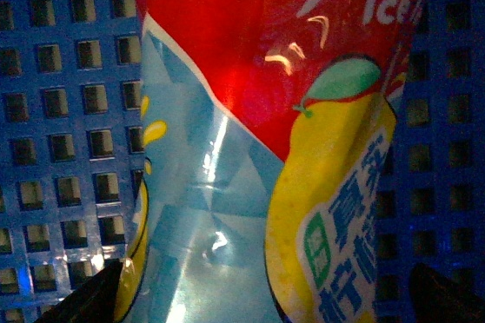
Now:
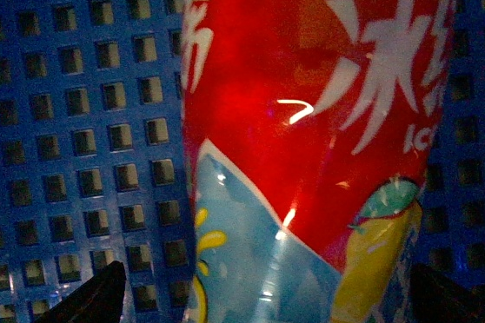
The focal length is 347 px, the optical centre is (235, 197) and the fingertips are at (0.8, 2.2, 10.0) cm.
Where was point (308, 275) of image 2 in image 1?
[246, 161]
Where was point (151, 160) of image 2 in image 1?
[122, 81]
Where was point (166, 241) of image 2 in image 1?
[135, 170]
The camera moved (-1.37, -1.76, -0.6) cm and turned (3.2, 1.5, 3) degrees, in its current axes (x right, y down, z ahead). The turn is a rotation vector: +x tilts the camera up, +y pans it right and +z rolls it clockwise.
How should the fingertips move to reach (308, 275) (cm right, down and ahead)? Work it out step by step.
Same point in image 1: (246, 161)
Lens distortion: small
With the camera's turn undone = (246, 161) rotated by (-3.2, -1.5, -3) degrees = (236, 180)
Parallax in y = 180 − 275 = -95 px
Pixels from centre = 180 − 197 = -17 px
Depth = (focal length × move down − pixels from centre × move ahead) ÷ parallax = (347 × (-1.76) − (-17) × (-0.6)) ÷ (-95) = (-610.72 − 10.2) ÷ (-95) = -620.92 ÷ (-95) = 6.5 cm
Right of the camera = (x − centre x) × depth ÷ focal length = (308 − 235) × 6.5 ÷ 347 = 1.4 cm
Down from the camera = (y − centre y) × depth ÷ focal length = (275 − 197) × 6.5 ÷ 347 = 1.5 cm
From the fingertips = (right, down, depth) − fingertips = (1.4, 1.5, 6.5) − (0.8, 2.2, 10.0) = (0.6, -0.7, -3.5) cm
Is that point where the fingertips would close? no
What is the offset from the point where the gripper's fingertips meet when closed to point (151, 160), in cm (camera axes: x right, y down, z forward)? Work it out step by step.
Same point in image 1: (122, 81)
Lens distortion: small
With the camera's turn undone = (122, 81) rotated by (-3.2, -1.5, -3) degrees = (108, 107)
Parallax in y = 107 − 160 = -53 px
Pixels from centre = 107 − 197 = -90 px
Depth = (focal length × move down − pixels from centre × move ahead) ÷ parallax = (347 × (-1.76) − (-90) × (-0.6)) ÷ (-53) = (-610.72 − 54) ÷ (-53) = -664.72 ÷ (-53) = 12.5 cm
Right of the camera = (x − centre x) × depth ÷ focal length = (151 − 235) × 12.5 ÷ 347 = -3.0 cm
Down from the camera = (y − centre y) × depth ÷ focal length = (160 − 197) × 12.5 ÷ 347 = -1.3 cm
From the fingertips = (right, down, depth) − fingertips = (-3.0, -1.3, 12.5) − (0.8, 2.2, 10.0) = (-3.8, -3.5, 2.5) cm
Is that point where the fingertips would close? no
